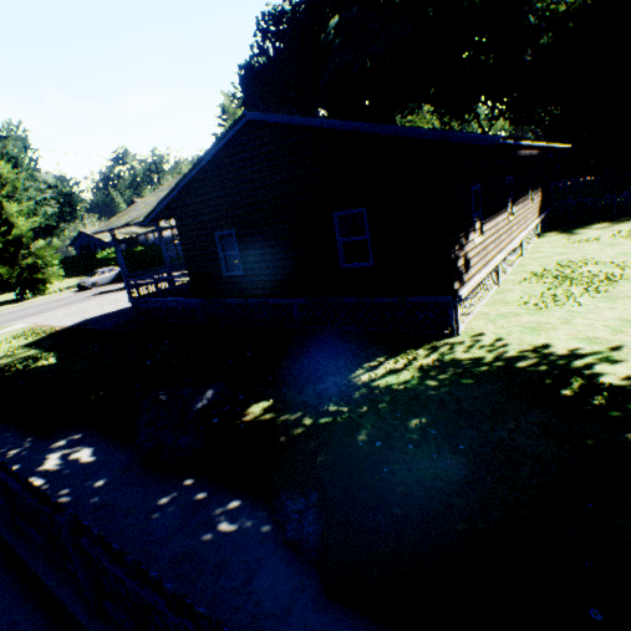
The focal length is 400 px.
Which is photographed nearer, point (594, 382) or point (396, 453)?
point (396, 453)

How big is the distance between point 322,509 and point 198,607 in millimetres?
3273

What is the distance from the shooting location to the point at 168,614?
2994 millimetres

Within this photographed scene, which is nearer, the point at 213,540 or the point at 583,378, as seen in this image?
the point at 213,540

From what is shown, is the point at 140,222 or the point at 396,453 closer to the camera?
the point at 396,453

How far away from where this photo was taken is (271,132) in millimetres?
11476

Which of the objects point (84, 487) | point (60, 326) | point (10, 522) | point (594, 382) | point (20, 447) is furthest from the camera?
point (60, 326)

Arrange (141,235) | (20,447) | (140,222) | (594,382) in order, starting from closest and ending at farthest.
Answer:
1. (594,382)
2. (20,447)
3. (140,222)
4. (141,235)

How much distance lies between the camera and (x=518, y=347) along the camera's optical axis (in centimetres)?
925

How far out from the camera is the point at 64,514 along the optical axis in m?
3.89

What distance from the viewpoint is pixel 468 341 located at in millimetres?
10042

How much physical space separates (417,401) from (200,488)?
447 cm

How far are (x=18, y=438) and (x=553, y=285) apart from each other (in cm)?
1686

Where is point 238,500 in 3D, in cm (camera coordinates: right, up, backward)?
(-142, -334, -714)

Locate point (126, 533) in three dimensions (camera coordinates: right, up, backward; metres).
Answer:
(-3.30, -3.78, -6.73)

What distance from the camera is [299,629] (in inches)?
191

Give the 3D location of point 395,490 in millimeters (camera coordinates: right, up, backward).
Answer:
(1048, -2354, -5471)

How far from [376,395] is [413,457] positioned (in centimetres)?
211

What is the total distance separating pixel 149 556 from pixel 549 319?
10353mm

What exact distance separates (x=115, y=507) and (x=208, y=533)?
2.29 metres

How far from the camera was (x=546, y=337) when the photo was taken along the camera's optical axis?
31.3 feet

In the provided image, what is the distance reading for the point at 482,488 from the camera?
5.26m

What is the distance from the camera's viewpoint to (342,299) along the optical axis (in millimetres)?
11818
